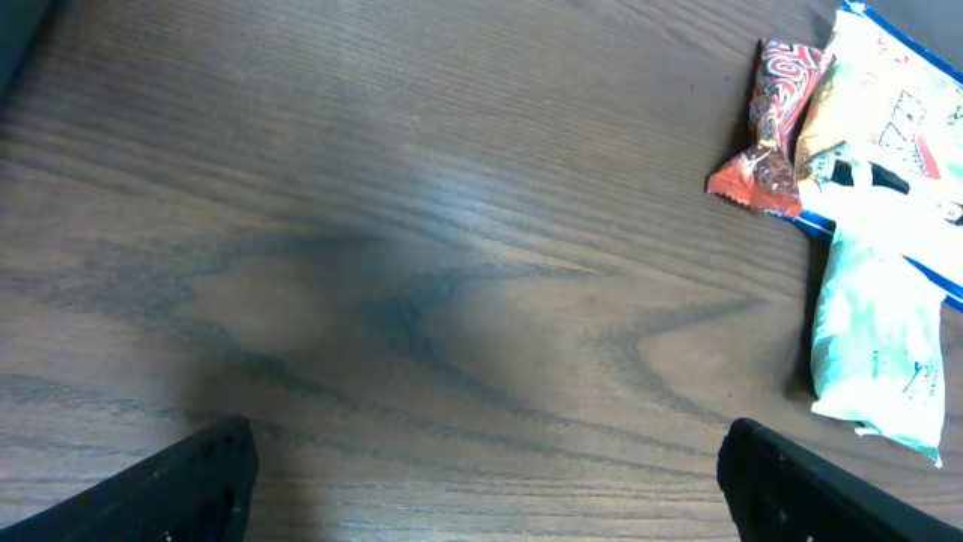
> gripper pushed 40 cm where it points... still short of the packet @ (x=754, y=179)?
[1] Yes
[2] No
[2] No
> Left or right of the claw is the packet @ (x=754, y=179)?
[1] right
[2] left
[1] right
